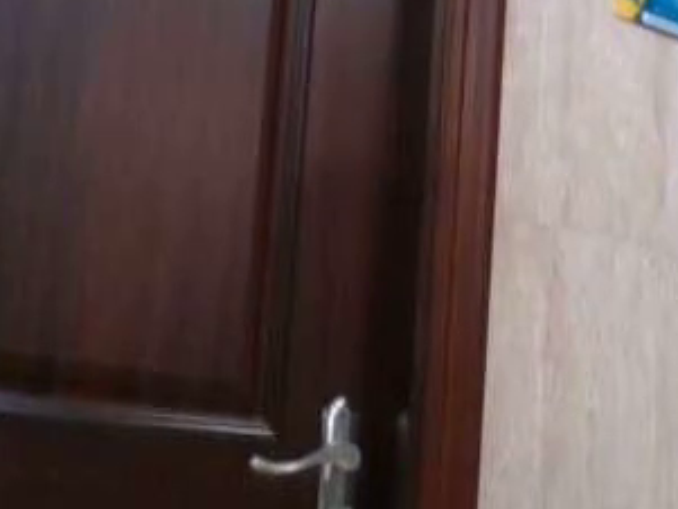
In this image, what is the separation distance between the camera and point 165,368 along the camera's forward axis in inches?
30.57

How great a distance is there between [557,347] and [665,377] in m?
0.151

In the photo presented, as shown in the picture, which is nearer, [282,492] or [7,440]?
[7,440]

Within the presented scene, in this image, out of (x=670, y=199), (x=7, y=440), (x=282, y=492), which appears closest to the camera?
(x=7, y=440)

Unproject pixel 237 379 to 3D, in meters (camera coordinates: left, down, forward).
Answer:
(0.104, 0.100, 0.792)

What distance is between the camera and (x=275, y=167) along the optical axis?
0.829 meters

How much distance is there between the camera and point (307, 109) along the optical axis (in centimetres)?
84.5

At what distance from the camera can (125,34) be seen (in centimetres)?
80.6

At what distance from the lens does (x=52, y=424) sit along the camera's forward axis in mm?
740

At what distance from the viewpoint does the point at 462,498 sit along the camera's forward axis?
0.715 m

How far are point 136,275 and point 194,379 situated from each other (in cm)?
9.8

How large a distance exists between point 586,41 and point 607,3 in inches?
1.93

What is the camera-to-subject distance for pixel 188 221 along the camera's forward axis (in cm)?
79.9

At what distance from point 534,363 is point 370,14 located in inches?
14.16

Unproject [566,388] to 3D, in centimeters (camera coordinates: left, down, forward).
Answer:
(-25.3, 11.0, 78.2)

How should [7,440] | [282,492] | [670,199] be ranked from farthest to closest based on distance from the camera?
[670,199] → [282,492] → [7,440]

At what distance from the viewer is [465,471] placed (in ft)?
2.359

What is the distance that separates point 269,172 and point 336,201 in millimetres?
78

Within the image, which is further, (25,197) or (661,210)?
(661,210)

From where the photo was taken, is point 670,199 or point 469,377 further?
point 670,199

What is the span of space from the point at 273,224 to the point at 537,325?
0.300 metres

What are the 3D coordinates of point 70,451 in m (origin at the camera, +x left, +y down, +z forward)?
(0.257, 0.145, 0.741)

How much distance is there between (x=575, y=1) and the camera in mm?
843
